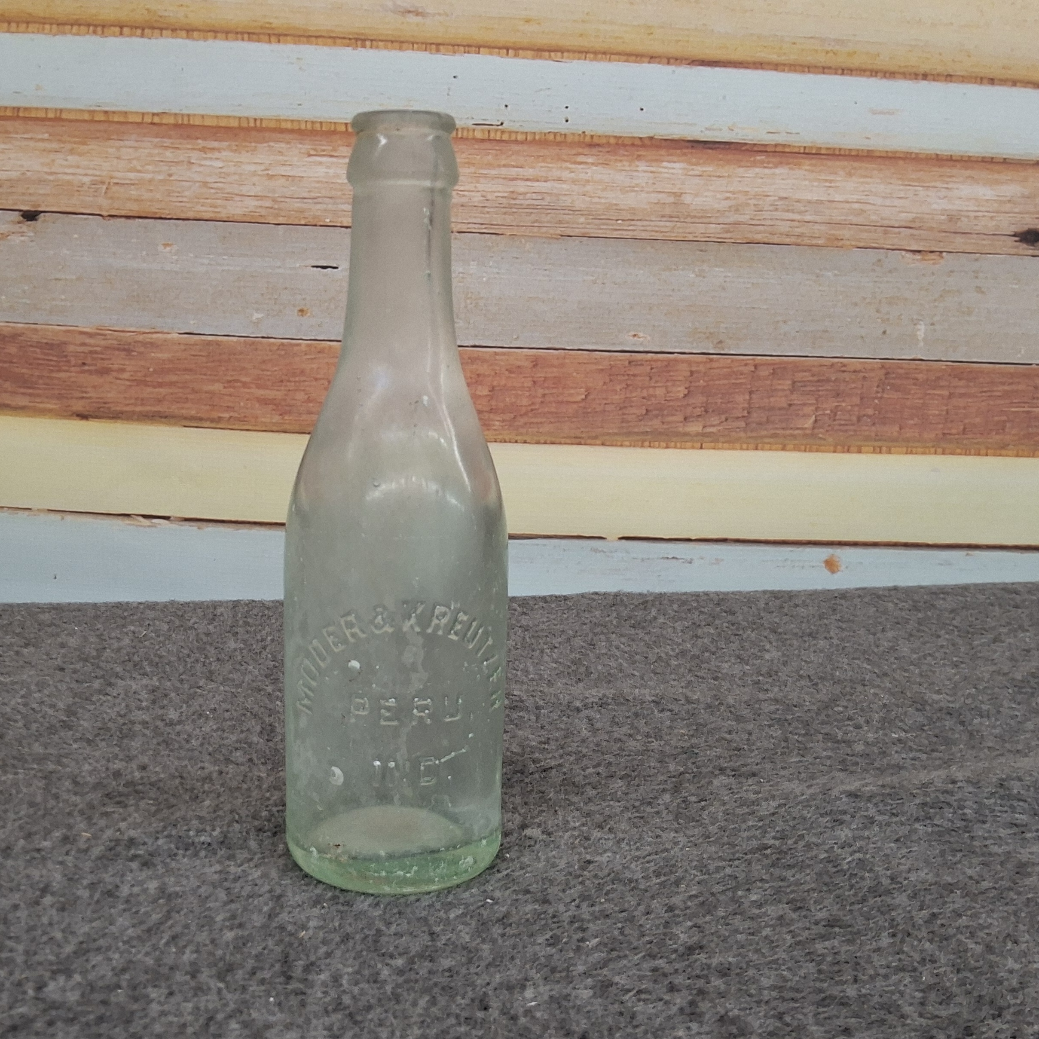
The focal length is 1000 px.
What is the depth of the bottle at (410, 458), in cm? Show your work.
Opposite edges: (395, 111), (395, 895)
True size ≈ 21.1 cm
Apparent size = 895 − 111 = 784 px
Depth = focal length × true size / apparent size = 1000 × 21.1 / 784 = 26.9 cm
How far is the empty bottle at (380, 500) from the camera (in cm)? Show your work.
Opposite edges: (394, 112), (394, 892)
True size ≈ 21.0 cm
Apparent size = 892 − 112 = 780 px
Depth = focal length × true size / apparent size = 1000 × 21.0 / 780 = 26.9 cm
